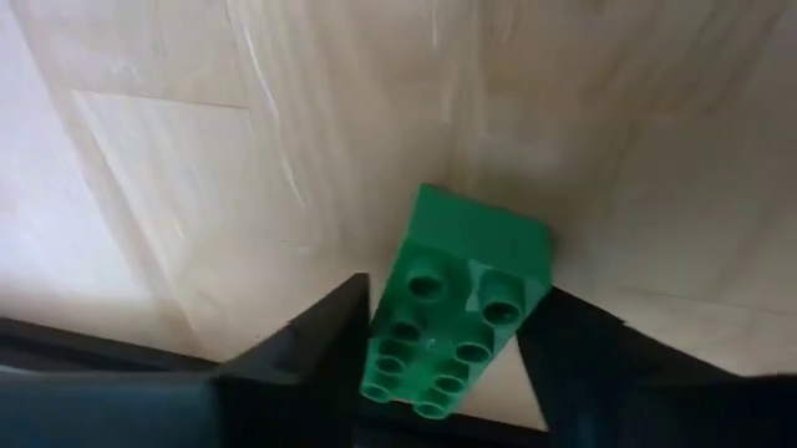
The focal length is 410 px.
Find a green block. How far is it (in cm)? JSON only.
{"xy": [460, 299], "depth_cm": 8.3}
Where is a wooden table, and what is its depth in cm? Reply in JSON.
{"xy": [187, 162], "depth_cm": 10.0}
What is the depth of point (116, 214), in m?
0.119
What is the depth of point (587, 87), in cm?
7.0
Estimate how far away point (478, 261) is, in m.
0.077
